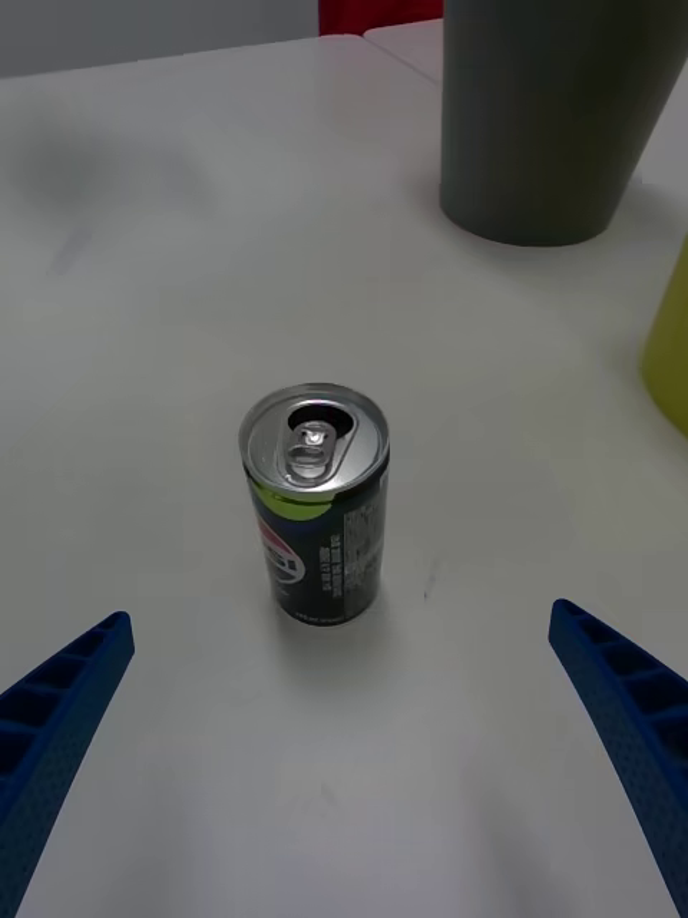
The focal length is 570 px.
[INFO] depth reading for the can: 182 millimeters
[INFO] the can width, estimated: 47 millimeters
